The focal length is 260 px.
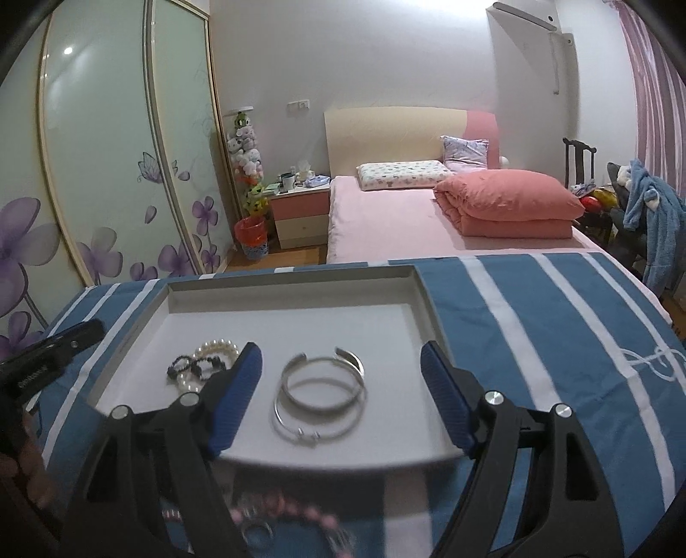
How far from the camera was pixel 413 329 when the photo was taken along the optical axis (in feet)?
0.800

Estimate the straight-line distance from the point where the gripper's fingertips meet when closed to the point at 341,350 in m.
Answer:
0.094

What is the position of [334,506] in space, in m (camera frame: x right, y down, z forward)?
(-0.005, 0.141, 0.120)

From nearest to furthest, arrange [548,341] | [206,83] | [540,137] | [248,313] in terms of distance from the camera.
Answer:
1. [548,341]
2. [248,313]
3. [206,83]
4. [540,137]

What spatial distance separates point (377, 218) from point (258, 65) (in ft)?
5.502

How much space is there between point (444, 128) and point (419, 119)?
0.223 meters

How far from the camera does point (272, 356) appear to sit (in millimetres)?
232

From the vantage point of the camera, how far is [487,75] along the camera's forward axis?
1486 mm

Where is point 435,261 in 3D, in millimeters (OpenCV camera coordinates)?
(128, -26, 343)

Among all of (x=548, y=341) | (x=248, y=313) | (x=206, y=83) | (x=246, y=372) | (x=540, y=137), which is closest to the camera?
(x=246, y=372)

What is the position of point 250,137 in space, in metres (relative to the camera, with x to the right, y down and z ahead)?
(-0.689, -1.078, 1.699)

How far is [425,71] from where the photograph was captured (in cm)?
154.6

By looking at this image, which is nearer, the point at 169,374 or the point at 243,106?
the point at 169,374

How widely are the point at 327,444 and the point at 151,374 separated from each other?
0.201 meters

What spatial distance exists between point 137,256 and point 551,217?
1962 mm

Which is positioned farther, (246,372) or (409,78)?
(409,78)

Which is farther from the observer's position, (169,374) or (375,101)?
(375,101)

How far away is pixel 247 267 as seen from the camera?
1890 millimetres

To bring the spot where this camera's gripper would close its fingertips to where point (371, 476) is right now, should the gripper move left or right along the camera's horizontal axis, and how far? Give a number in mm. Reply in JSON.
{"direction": "right", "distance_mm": 19}

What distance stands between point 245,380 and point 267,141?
7.258ft

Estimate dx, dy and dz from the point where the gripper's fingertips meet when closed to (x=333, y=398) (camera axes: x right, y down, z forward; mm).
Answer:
(-7, 55, 62)

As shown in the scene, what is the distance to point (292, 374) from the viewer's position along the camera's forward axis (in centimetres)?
21.4

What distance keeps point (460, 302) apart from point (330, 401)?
17.5 centimetres

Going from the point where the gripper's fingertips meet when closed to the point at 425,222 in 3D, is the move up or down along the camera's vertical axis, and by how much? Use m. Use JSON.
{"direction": "up", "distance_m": 0.310}

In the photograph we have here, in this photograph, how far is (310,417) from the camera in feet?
0.577

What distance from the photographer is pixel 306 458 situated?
15.0 centimetres

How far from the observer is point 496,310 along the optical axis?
0.822 feet
